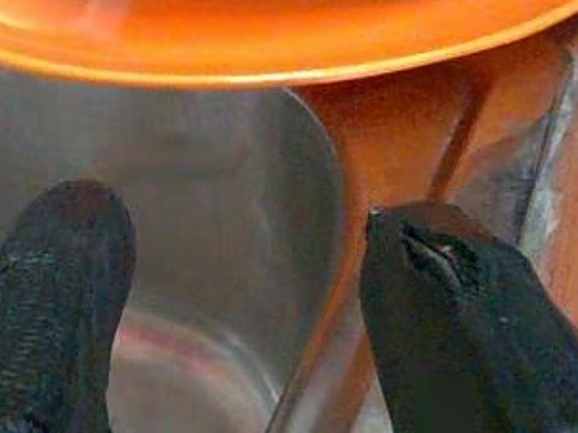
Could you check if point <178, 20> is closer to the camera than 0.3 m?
yep

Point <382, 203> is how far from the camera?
about 0.185 m

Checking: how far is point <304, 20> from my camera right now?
about 0.236 m

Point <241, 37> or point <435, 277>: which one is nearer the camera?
point <435, 277>

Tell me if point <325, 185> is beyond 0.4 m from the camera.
nope

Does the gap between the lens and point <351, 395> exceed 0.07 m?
yep

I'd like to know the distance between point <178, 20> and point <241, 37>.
about 0.025 m

